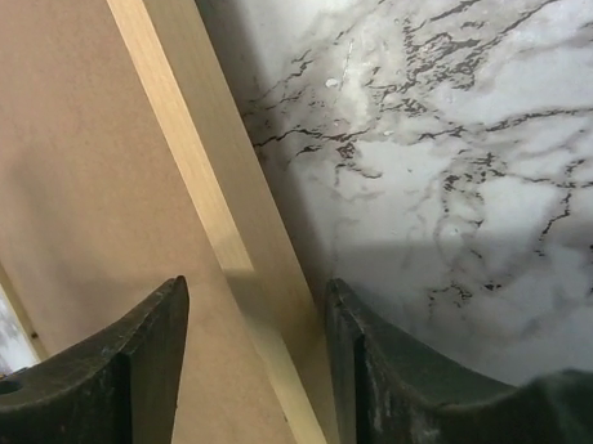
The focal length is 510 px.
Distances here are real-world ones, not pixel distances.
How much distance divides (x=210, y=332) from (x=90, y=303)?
0.10 metres

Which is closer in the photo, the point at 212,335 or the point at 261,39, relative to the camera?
the point at 261,39

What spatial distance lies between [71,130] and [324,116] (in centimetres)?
11.9

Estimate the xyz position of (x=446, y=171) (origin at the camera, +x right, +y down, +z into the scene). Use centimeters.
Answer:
(3.4, -1.1, 11.6)

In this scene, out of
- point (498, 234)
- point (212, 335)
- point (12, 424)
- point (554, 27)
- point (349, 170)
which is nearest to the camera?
point (12, 424)

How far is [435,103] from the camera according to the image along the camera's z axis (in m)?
0.11

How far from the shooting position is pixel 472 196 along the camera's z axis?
4.49 inches

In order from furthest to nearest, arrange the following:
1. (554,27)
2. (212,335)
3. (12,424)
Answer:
(212,335) → (554,27) → (12,424)

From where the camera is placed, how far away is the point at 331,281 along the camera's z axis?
0.455 feet

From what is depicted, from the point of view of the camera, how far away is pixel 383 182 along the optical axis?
0.425ft

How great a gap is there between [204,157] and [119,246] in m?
0.10

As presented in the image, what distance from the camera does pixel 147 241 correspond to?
0.20 metres

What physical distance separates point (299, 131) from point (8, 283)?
293 millimetres

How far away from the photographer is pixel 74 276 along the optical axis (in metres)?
0.26

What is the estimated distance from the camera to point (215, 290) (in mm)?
178

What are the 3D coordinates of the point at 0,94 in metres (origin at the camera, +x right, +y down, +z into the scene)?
(-0.144, -0.062, 0.237)

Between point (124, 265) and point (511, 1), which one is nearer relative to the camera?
point (511, 1)

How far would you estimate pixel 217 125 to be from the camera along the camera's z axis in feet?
0.44

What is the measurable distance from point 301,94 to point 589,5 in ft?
0.23

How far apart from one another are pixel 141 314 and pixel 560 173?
0.09 metres

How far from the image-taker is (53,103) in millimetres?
204

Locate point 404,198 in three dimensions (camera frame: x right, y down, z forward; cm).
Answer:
(2.7, -0.6, 12.7)
